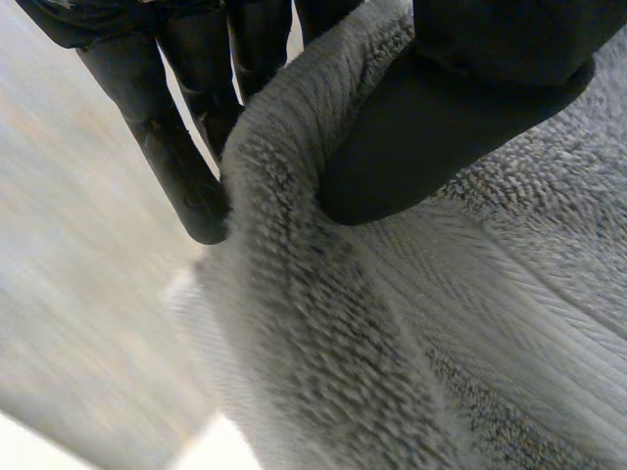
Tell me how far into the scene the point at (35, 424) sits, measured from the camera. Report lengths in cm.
Around 48 cm.

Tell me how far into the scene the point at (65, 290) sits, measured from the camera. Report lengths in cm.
Around 48 cm.

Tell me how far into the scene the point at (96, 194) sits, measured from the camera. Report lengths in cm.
Around 48 cm.

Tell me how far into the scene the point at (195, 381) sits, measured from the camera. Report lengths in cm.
Around 55 cm.

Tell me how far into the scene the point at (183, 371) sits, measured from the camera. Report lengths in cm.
Around 54 cm.

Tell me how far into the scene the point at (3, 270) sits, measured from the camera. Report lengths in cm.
Around 45 cm.

